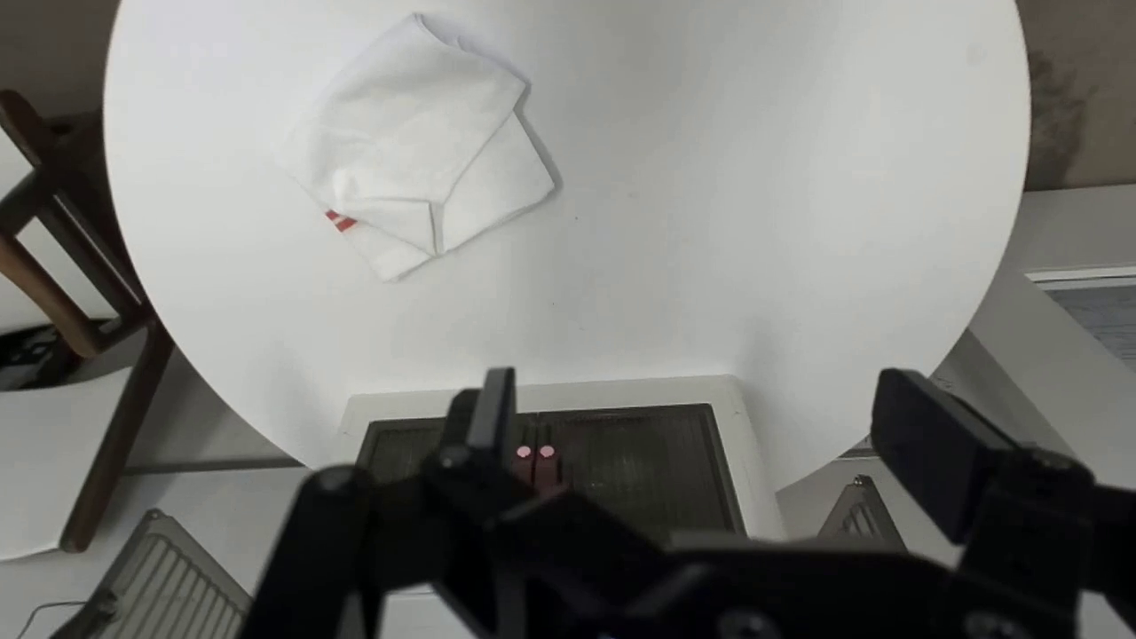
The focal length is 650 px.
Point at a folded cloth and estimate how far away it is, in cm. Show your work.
Location: (417, 133)
Opposite edges: (354, 60), (491, 227)
Size in pixels = √((491 - 354)² + (227 - 60)²) = 216 px
True size ≈ 20.4 cm
Depth = focal length × true size / size in pixels = 650 × 20.4 / 216 = 61.4 cm
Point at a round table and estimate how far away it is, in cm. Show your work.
Location: (754, 178)
Opposite edges: (138, 268), (997, 268)
Size in pixels = 997 - 138 = 859 px
True size ≈ 95.3 cm
Depth = focal length × true size / size in pixels = 650 × 95.3 / 859 = 72.1 cm
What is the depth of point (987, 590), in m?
0.078
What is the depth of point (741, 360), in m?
0.791
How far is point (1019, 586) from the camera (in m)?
0.081
